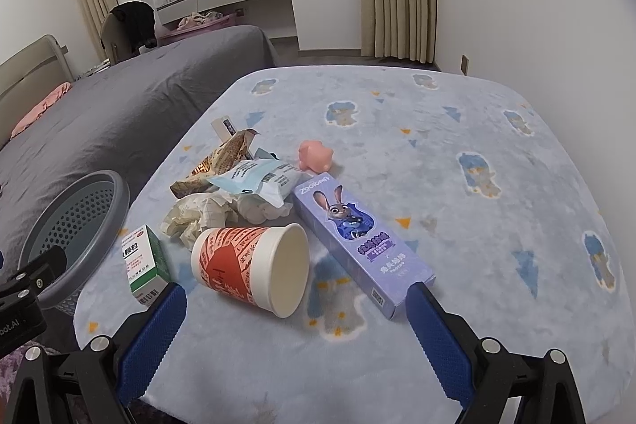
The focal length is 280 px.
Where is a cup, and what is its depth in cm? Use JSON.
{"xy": [261, 267], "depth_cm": 18.0}
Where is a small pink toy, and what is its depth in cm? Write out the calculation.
Location: (315, 156)
Edge pixels: (298, 154), (332, 158)
Size in pixels = sqrt((332 - 298)**2 + (158 - 154)**2) = 34 px
Physical size ~ 4.0 cm
Distance = focal length * physical size / size in pixels = 280 * 4.0 / 34 = 32.9 cm
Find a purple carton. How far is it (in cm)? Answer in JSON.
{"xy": [377, 259], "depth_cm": 20.8}
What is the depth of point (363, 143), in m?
0.359
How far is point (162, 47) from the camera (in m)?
1.180
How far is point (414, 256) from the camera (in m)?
0.204
